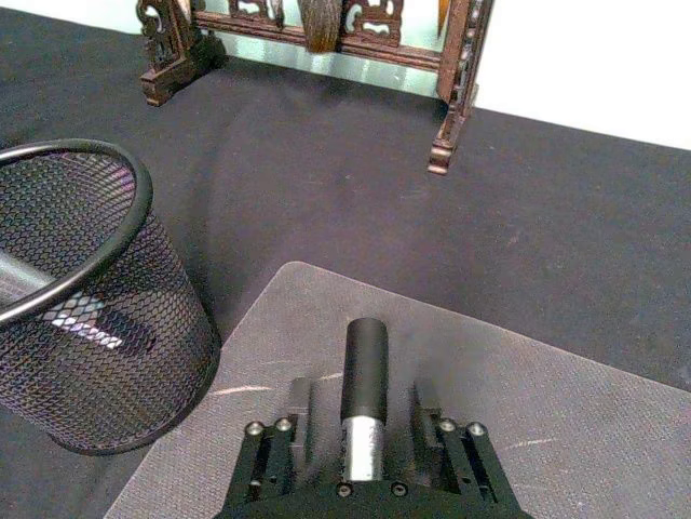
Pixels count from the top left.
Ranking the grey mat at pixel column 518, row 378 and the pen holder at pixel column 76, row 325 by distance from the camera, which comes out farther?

the grey mat

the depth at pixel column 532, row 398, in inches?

around 7.4 in

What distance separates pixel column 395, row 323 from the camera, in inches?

around 8.5 in

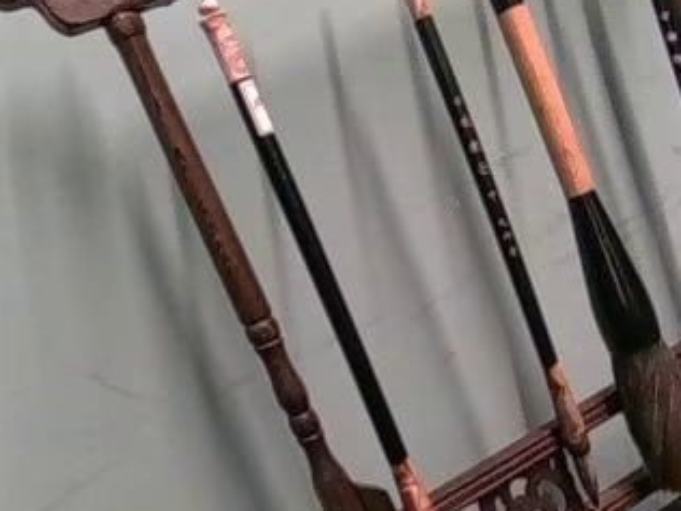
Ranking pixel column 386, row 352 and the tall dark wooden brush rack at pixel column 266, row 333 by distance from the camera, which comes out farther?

pixel column 386, row 352

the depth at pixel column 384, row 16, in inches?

around 20.9 in

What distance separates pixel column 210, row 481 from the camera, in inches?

around 19.4 in

